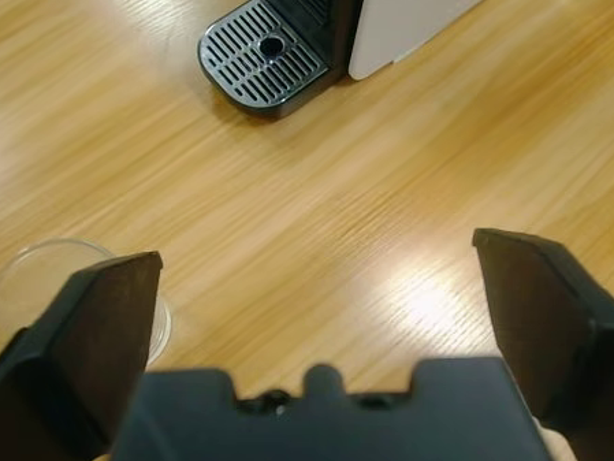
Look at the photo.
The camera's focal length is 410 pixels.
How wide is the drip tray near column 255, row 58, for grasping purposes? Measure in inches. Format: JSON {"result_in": 3.2}
